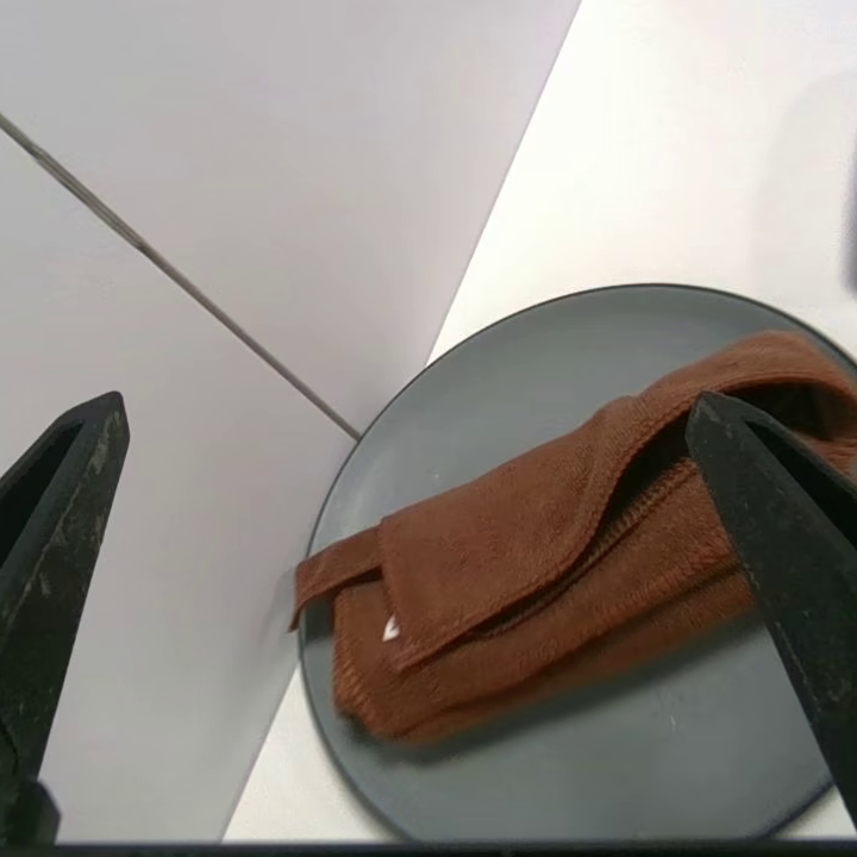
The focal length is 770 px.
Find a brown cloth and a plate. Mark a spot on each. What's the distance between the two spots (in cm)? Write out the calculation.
Brown cloth: pixel (543, 575), depth ≈ 24.8 cm
Plate: pixel (670, 754), depth ≈ 23.9 cm
Gap in the image plane ≈ 6.6 cm
Depth gap = 24.8 - 23.9 = 0.9 cm
Distance = sqrt(gap in the image plane^2 + depth gap^2) = sqrt(6.6^2 + 0.9^2) = 6.7 cm
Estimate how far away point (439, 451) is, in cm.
36.1
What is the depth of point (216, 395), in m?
0.32
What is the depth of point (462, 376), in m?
0.38
